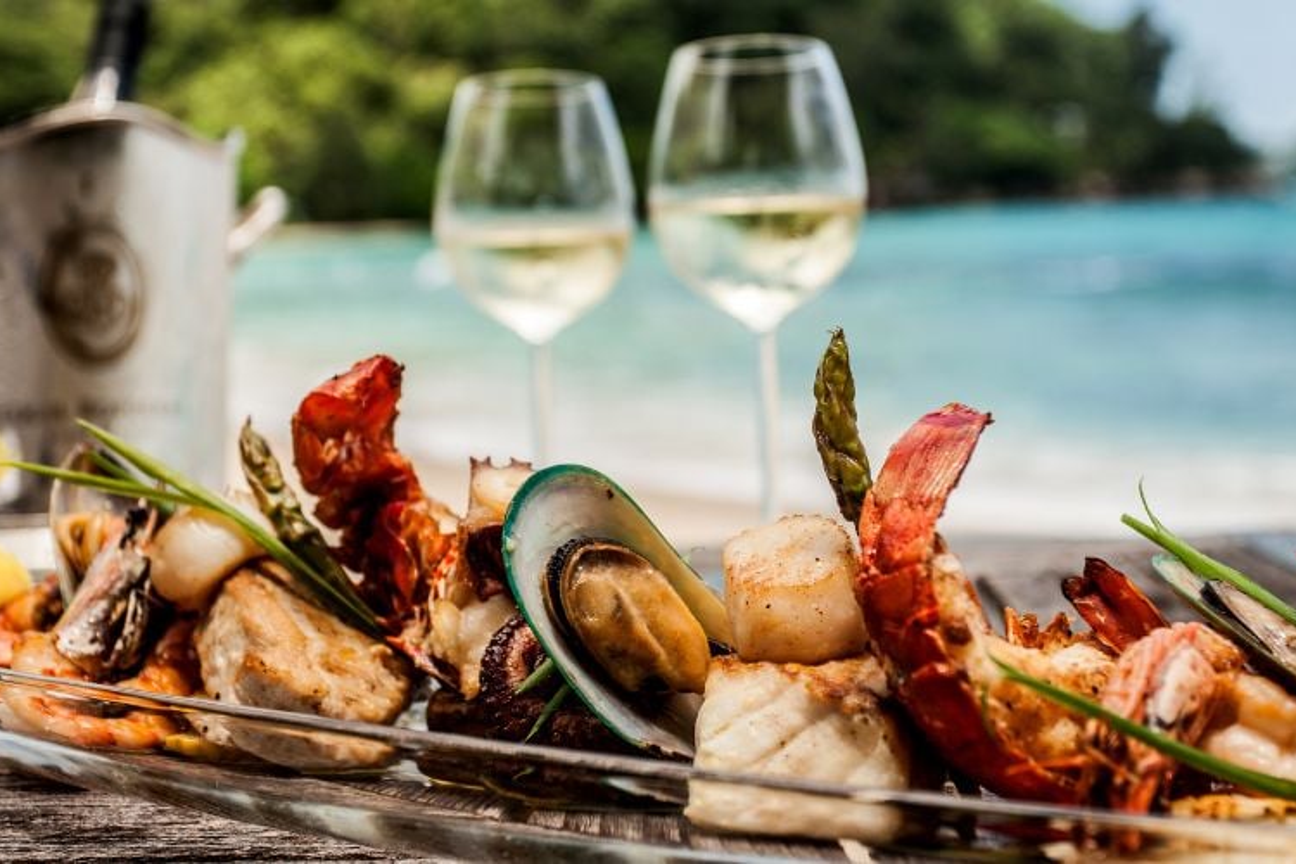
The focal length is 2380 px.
The overall length of the open mussel shell at (598, 552) works out to 8 cm.
The distance between the lens and the open mussel shell at (598, 552) is 60 cm.
A gripper closing on the open mussel shell at (598, 552) needs an opening of about 4 cm.
Measured from the camera, the metal ice bucket is 99 cm away.
